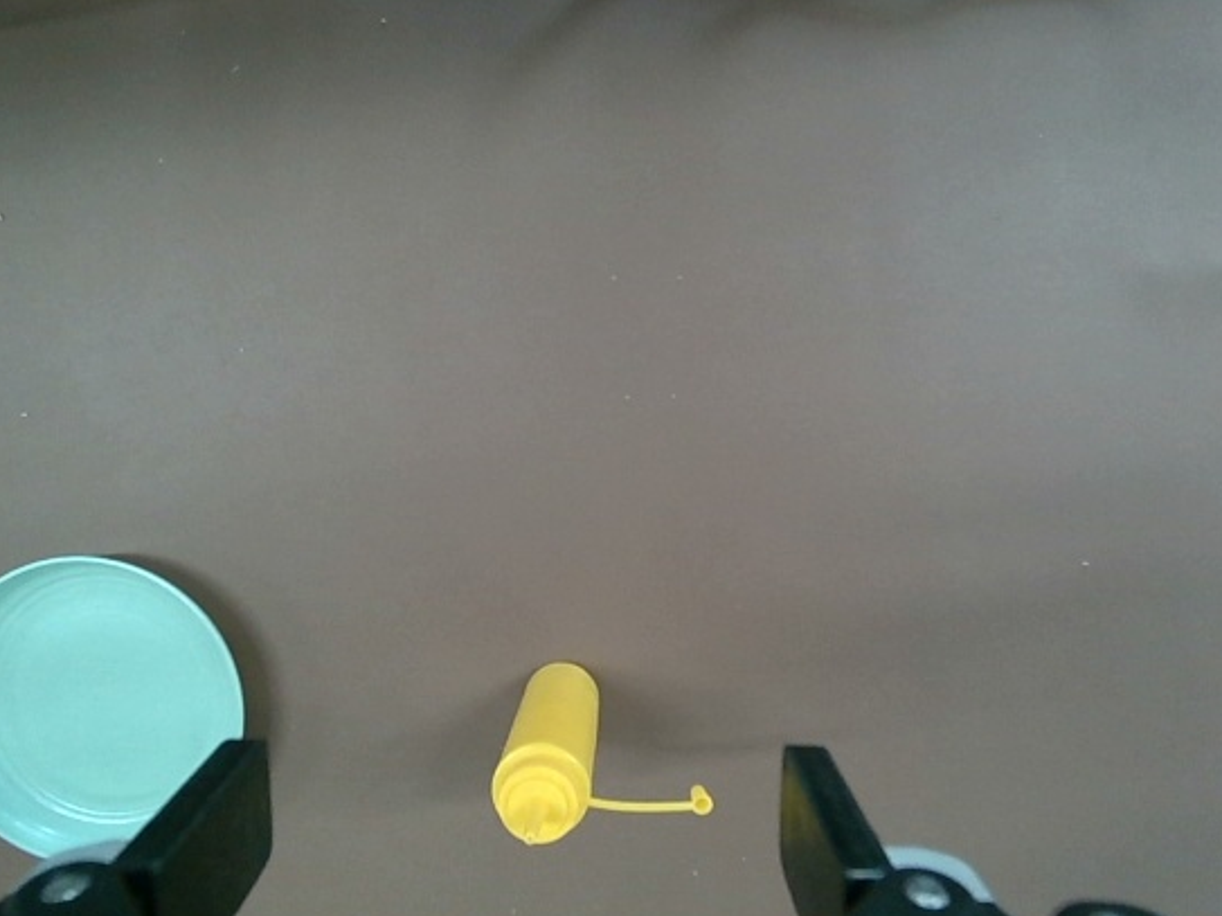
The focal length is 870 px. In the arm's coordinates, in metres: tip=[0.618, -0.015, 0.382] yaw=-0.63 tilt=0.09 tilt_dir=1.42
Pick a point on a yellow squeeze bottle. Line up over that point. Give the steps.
Yellow squeeze bottle: pixel (543, 797)
Where the gripper would land: (594, 521)
Gap right in the picture ≈ -0.021 m
Gap up in the picture ≈ -0.113 m
Picture right, in the arm's axes = (cos(yaw), sin(yaw)) = (cos(-0.63), sin(-0.63)) = (0.808, -0.589)
Picture up, in the arm's axes = (-sin(yaw), cos(yaw)) = (0.589, 0.808)
Move = gap right * picture right + gap up * picture up = -0.021 * (0.808, -0.589) + (-0.113) * (0.589, 0.808) = (-0.084, -0.079) m
Target = tip + move = (0.618, -0.015) + (-0.084, -0.079) = (0.534, -0.094) m
Length of the move = sqrt((-0.084)^2 + (-0.079)^2) = 0.115 m
Lined up before moving (within 0.02 m)? 0.115 >= 0.02, so no
